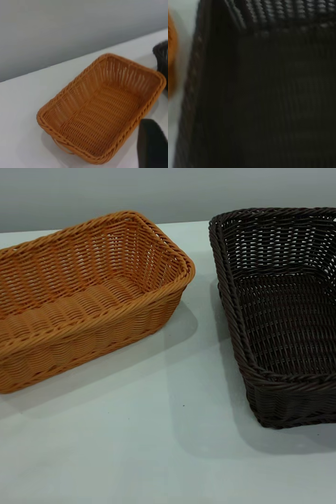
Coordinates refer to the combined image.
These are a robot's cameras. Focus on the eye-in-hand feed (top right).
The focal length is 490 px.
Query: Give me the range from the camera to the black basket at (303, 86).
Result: Around 0.553 meters.
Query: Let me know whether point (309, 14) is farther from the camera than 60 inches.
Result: No
